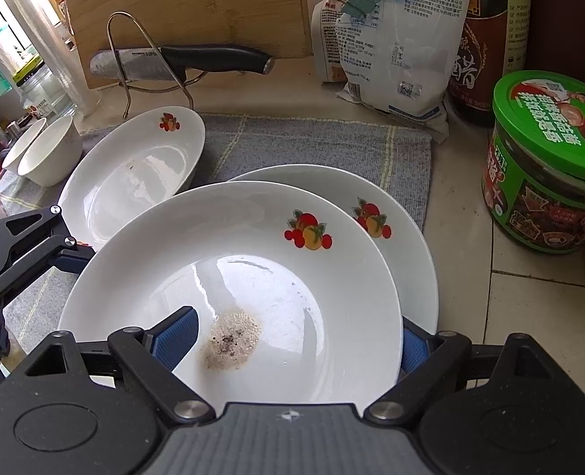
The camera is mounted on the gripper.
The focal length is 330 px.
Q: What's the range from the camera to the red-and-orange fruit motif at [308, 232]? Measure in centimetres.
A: It's 15.5 cm away.
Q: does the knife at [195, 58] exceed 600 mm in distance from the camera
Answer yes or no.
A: no
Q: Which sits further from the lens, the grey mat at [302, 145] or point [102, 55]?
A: Point [102, 55], it's more distant.
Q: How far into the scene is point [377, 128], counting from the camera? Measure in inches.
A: Around 9.9 in.
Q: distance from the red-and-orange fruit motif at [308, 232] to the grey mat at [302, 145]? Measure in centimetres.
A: About 13.6 cm apart.
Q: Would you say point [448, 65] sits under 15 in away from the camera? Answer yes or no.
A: yes
